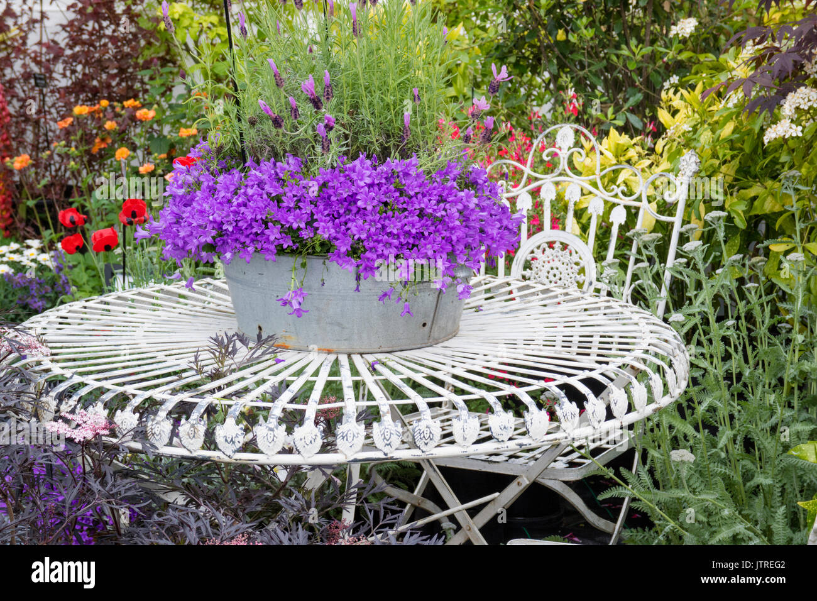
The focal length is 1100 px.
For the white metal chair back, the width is 1.3 feet.
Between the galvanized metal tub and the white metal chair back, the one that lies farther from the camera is the white metal chair back.
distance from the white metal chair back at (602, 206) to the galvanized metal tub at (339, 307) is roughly 3.1 feet
